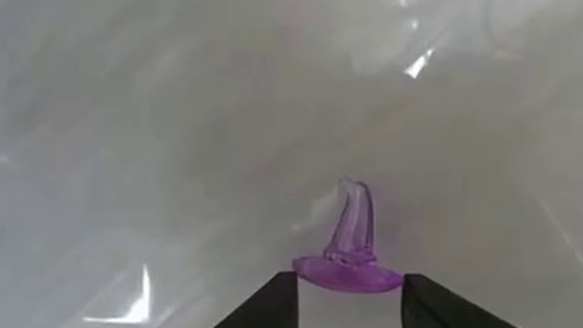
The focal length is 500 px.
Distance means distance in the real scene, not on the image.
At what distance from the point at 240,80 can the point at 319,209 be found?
0.032 metres

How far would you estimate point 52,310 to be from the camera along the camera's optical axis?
0.112 m

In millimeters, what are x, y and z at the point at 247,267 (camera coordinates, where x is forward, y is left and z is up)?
(111, 10, -23)

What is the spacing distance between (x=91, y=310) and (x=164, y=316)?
1.7 cm

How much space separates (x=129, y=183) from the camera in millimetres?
103

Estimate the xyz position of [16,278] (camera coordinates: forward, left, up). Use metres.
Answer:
(0.108, 0.060, -0.025)

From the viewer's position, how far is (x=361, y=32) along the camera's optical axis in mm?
97

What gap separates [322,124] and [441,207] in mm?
33

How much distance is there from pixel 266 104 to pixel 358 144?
0.068 ft

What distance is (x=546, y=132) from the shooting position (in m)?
0.106

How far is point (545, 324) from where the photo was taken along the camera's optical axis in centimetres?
12.2

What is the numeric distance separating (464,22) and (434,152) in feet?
0.086

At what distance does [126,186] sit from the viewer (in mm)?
103

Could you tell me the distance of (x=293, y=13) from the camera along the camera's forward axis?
0.095m

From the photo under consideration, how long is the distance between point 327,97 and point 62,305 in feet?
0.247

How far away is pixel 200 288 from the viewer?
0.112m

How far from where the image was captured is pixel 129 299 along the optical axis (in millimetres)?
112

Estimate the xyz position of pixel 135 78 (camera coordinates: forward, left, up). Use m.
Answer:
(0.097, 0.030, 0.016)
